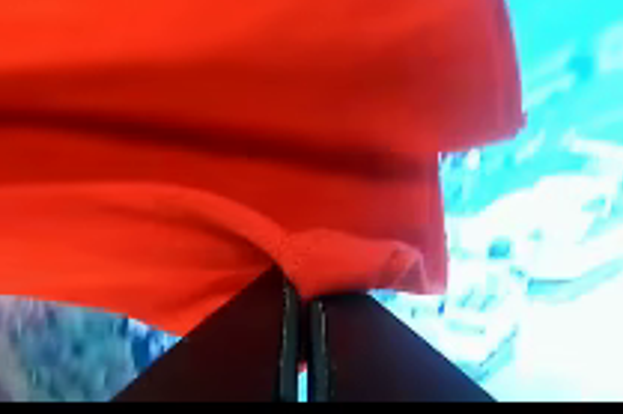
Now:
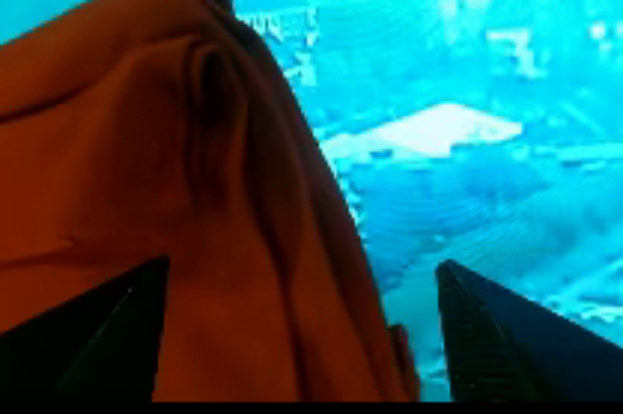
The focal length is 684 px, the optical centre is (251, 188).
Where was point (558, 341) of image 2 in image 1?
on the gripper
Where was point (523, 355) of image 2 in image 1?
on the gripper
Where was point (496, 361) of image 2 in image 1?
on the gripper
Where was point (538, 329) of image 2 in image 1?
on the gripper
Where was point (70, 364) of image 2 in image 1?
on the gripper
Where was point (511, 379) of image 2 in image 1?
on the gripper
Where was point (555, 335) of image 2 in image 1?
on the gripper
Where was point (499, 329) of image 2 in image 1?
on the gripper
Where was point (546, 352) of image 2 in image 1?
on the gripper
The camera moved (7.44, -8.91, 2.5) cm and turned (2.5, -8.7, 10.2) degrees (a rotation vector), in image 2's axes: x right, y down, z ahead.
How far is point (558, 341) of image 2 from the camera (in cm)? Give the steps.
In image 1: it moves with the camera, so can't triangulate
Estimated depth ≈ 12.5 cm
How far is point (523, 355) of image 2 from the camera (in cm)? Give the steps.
In image 1: it moves with the camera, so can't triangulate
Estimated depth ≈ 13.3 cm
